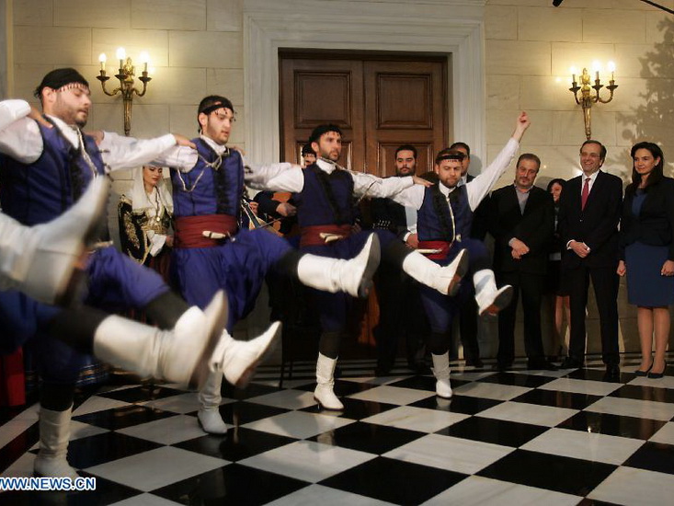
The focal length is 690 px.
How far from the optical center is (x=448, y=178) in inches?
162

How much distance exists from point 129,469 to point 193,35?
3710 millimetres

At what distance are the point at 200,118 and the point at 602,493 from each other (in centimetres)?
246

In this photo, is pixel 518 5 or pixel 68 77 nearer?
pixel 68 77

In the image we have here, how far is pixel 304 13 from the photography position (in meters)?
5.52

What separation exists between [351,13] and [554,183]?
7.03 ft

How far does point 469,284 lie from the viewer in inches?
167

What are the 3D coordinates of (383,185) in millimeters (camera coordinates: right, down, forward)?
(278, -400, 4076)

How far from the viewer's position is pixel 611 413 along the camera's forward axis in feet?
11.8

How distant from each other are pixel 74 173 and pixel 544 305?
164 inches

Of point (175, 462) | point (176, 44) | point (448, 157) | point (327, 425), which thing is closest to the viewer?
point (175, 462)

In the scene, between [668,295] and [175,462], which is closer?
[175,462]

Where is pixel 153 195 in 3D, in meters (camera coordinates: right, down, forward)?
(-1.26, -0.39, 4.73)

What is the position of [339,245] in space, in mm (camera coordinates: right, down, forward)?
(15, -43, 3766)

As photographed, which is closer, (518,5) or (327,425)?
(327,425)

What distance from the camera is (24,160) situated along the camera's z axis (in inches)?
100

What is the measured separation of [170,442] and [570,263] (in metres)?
3.06

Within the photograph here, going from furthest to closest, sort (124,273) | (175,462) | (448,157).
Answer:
(448,157) → (175,462) → (124,273)

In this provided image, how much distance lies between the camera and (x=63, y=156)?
2.62 metres

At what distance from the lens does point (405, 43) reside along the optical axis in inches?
224

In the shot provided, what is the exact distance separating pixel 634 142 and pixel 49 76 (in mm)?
4922

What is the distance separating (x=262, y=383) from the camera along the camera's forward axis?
462 cm

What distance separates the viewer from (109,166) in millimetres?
2937
